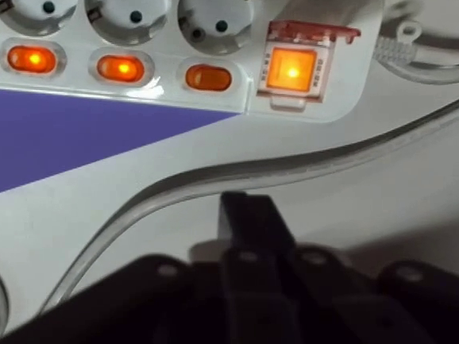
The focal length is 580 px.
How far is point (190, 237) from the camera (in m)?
0.355
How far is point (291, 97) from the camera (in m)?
0.280
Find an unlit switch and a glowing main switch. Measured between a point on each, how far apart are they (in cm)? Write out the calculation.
Unlit switch: pixel (208, 76), depth ≈ 27.8 cm
Glowing main switch: pixel (291, 69), depth ≈ 27.3 cm
Gap in the image plane ≈ 3.9 cm
Depth gap = 27.8 - 27.3 = 0.5 cm
Total distance = √(gap in the image plane² + depth gap²) = √(3.9² + 0.5²) = 3.9 cm
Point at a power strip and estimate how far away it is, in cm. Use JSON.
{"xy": [21, 10], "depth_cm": 27.8}
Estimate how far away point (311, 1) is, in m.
0.265
